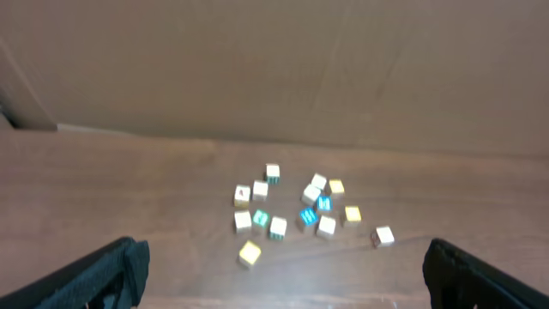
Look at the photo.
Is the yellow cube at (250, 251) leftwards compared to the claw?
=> yes
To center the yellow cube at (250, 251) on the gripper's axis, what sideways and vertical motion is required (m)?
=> 0.046 m left, 0.318 m down
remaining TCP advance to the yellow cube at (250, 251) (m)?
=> approximately 0.315 m
